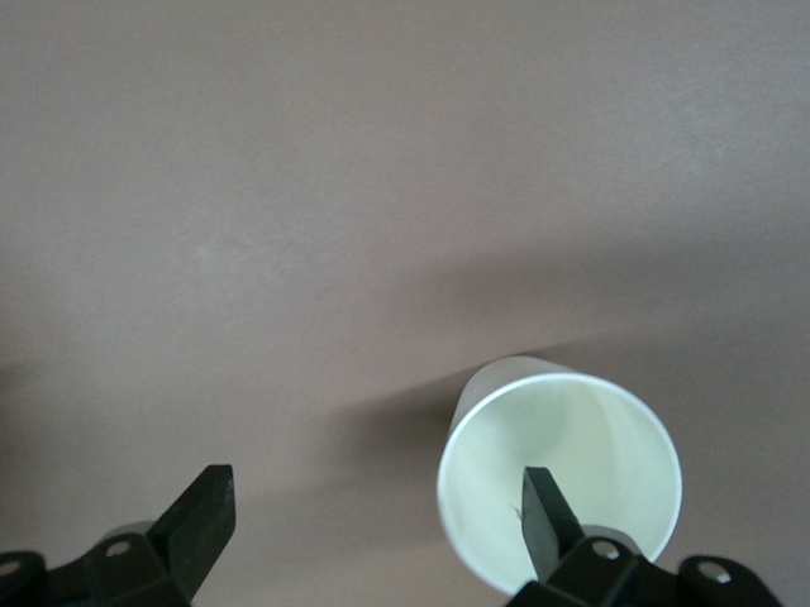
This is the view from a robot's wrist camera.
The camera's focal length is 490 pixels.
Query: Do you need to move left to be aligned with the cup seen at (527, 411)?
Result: No.
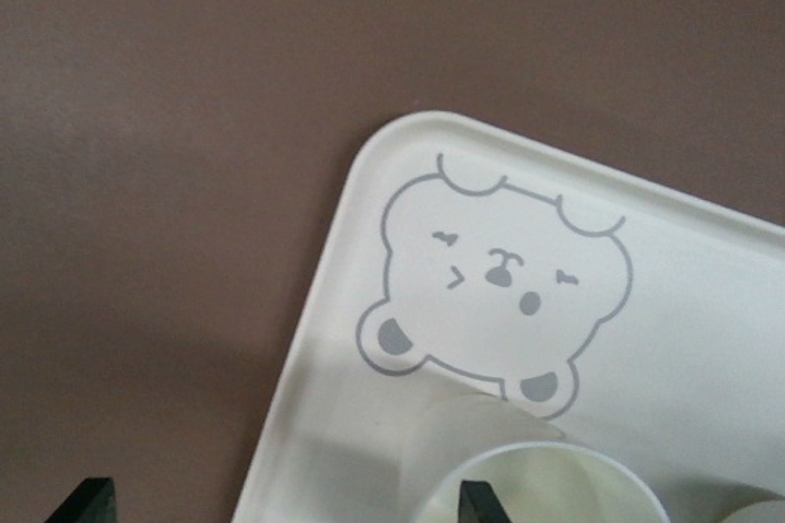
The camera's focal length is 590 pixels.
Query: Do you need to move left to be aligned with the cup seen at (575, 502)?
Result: No.
